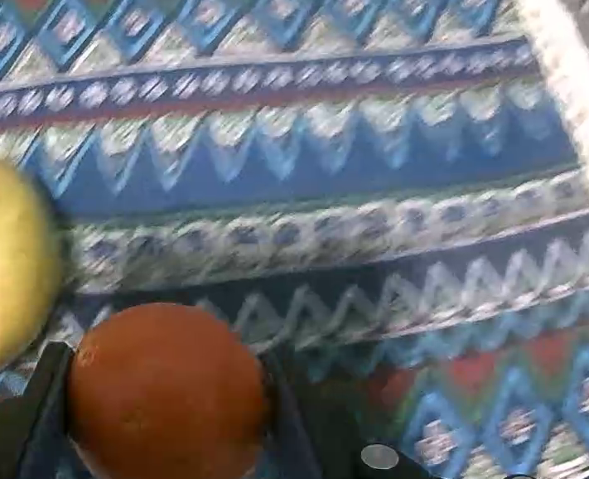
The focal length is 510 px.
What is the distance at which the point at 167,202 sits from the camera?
20.2 cm

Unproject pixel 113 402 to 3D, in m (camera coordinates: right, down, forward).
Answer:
(-0.035, 0.033, 0.093)

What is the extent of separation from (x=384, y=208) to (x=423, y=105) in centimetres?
5.7

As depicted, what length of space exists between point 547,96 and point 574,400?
5.43 inches

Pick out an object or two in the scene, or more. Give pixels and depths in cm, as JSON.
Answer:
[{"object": "patterned tablecloth", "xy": [272, 127], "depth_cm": 21.9}]

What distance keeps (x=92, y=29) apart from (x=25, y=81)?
0.04m

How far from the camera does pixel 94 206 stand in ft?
0.65

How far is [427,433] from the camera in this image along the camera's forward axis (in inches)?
6.90

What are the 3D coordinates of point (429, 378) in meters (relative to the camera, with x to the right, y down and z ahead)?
(0.052, 0.051, 0.183)

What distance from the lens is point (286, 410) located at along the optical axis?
0.10 metres

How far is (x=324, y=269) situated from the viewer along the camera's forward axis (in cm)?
19.6

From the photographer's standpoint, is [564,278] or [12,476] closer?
[12,476]

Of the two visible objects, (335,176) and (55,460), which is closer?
(55,460)

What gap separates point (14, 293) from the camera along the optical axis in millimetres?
138

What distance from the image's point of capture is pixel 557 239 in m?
0.20

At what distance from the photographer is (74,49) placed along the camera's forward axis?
0.721 ft

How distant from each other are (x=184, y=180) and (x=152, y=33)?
81mm

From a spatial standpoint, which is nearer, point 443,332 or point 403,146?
point 443,332
